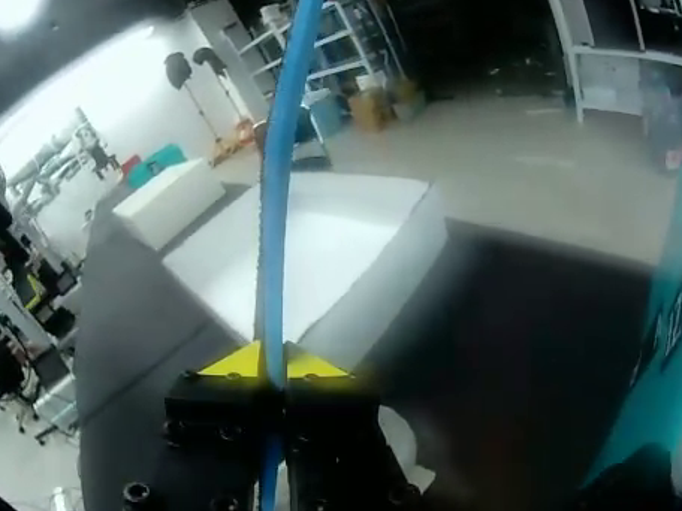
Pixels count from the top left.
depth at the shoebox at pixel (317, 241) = 0.56 m
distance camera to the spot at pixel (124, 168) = 3.09 m
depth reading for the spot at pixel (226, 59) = 3.81 m
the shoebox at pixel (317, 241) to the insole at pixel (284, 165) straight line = 0.47 m
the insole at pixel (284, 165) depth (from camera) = 0.09 m
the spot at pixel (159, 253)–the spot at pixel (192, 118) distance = 3.82 m
